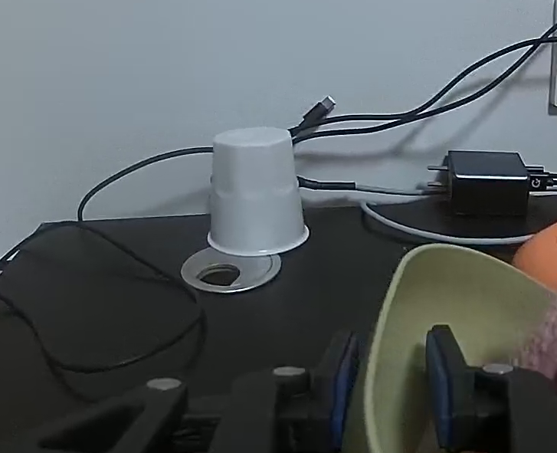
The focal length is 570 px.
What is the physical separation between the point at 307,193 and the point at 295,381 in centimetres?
34.8

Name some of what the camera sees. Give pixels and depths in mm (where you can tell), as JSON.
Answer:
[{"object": "upturned white cup", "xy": [255, 192], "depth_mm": 351}, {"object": "black desk", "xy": [100, 261], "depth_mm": 375}, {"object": "pale green bowl", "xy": [437, 292]}, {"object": "black charger", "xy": [487, 182], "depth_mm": 376}]

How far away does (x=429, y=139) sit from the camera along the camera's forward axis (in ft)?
1.417

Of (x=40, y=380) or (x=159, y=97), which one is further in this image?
(x=159, y=97)

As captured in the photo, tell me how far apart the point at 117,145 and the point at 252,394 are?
382mm

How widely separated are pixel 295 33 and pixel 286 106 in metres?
0.056

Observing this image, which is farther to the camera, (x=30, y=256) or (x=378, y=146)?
(x=378, y=146)

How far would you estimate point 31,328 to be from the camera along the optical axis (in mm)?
302

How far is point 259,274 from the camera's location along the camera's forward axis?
340 millimetres

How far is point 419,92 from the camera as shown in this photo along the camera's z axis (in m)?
0.418

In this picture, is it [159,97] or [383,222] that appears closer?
[383,222]

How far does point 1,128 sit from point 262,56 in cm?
23.1

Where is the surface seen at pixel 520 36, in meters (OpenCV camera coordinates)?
(0.183, -0.148, 0.395)

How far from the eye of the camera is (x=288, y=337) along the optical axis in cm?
28.5

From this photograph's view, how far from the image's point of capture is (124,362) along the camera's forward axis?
0.890 ft

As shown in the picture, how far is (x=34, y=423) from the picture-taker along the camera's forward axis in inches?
9.08

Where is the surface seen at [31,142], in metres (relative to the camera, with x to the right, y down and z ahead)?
(-0.211, -0.067, 0.444)

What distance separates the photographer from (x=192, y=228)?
0.415 metres
